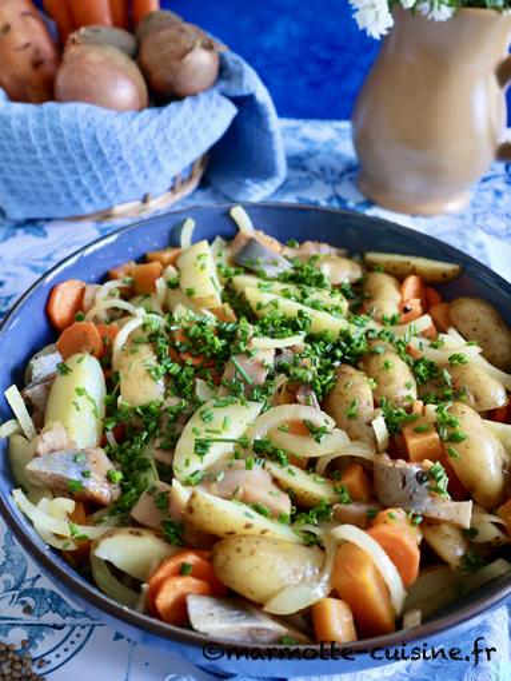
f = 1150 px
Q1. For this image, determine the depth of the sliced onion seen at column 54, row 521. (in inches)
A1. 23.2 in

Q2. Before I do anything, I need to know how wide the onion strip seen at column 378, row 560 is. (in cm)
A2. 0.7 cm

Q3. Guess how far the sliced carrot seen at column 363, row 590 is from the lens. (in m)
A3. 0.556 m

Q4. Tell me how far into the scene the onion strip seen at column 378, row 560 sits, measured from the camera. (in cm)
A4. 56.4 cm

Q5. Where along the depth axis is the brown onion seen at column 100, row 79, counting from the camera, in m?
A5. 0.836 m

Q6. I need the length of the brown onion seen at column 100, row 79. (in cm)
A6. 6.6 cm

